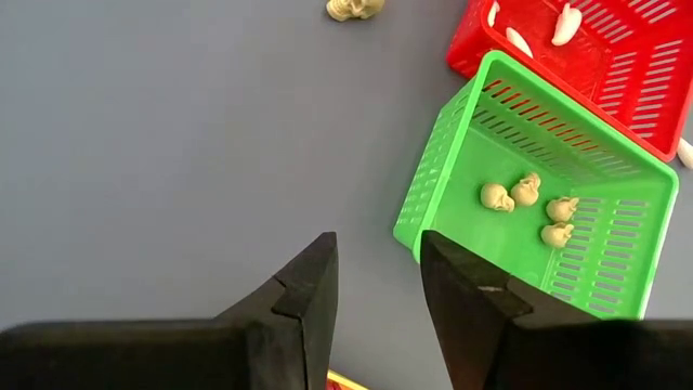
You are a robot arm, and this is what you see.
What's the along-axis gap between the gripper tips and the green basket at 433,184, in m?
0.067 meters.

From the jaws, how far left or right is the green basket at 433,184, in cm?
Right: 3.3 centimeters.

